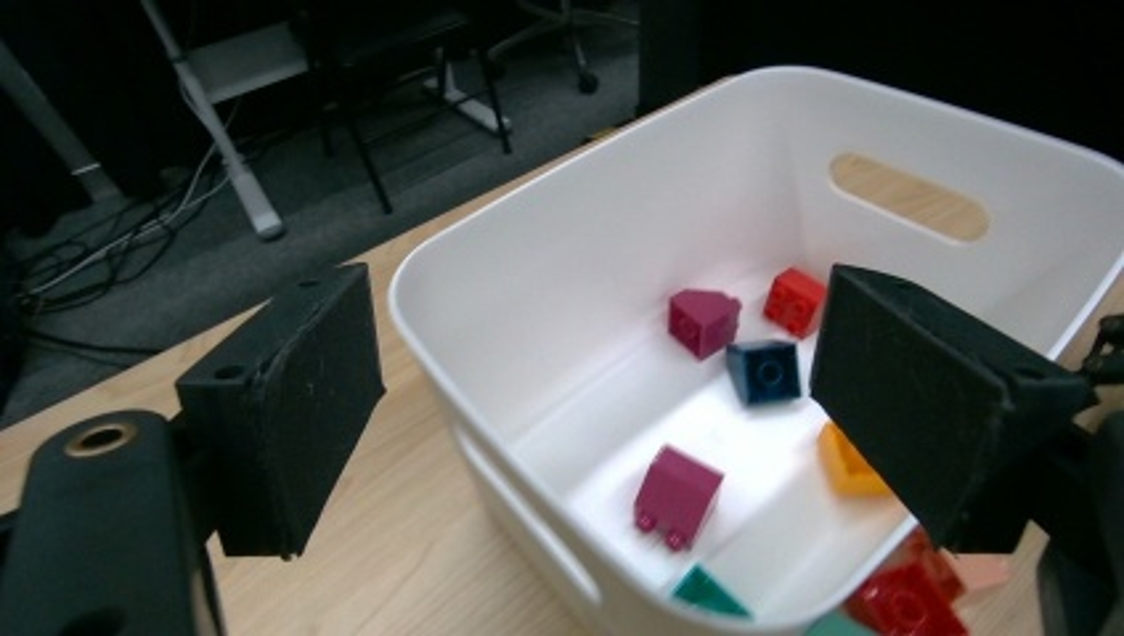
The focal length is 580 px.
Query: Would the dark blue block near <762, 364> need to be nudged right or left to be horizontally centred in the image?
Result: Left.
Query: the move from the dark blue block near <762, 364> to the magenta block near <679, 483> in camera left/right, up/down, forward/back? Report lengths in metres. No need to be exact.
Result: Left by 0.06m; down by 0.05m; back by 0.06m.
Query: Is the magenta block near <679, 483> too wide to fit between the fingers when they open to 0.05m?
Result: Nope.
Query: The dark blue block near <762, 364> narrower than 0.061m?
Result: Yep.
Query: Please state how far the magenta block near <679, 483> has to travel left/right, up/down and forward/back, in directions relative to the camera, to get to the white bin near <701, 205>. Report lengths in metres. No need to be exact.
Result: Right by 0.03m; up by 0.14m; forward by 0.07m.
